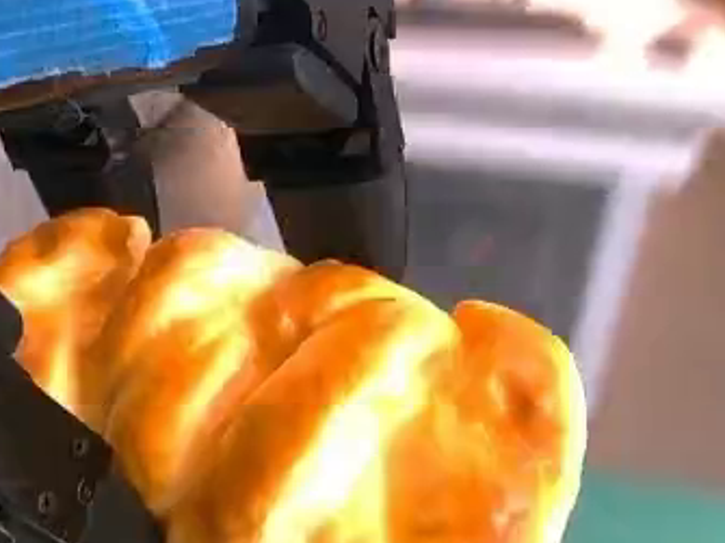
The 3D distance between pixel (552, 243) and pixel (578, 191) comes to 9.0 cm.
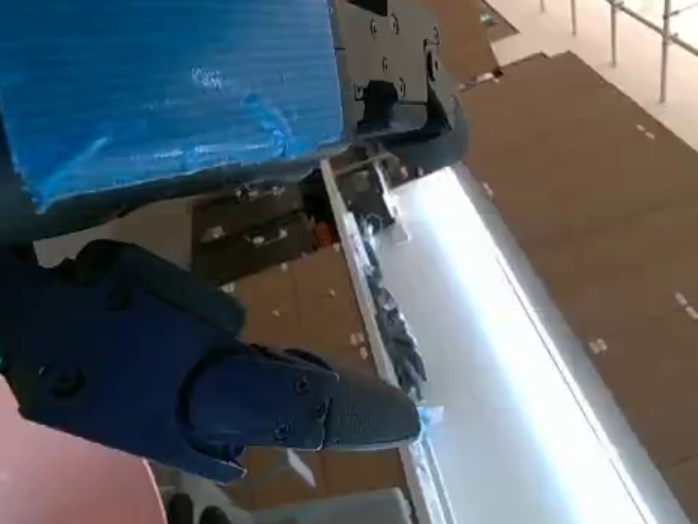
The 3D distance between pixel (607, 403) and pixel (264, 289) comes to 143.5 cm.
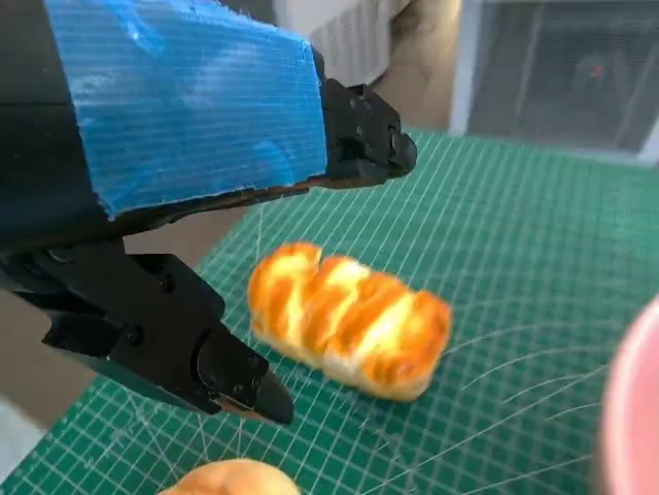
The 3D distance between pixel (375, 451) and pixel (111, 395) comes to 15.1 cm.
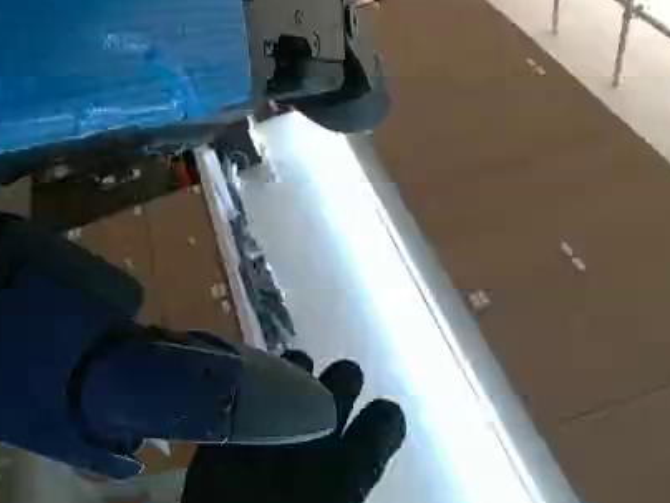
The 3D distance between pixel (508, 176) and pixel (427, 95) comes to 56.3 cm.
